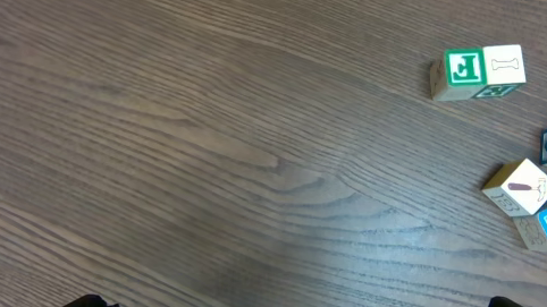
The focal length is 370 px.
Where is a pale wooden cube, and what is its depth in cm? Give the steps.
Position in the image: (520, 187)
Endpoints: (502, 208), (538, 167)
Apparent size = sqrt((538 - 502)^2 + (208 - 167)^2) = 55 px
Actual size ≈ 3.8 cm
Depth = focal length * actual size / apparent size = 370 * 3.8 / 55 = 25.6 cm
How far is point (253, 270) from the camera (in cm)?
28.8
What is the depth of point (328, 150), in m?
0.300
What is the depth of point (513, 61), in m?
0.275
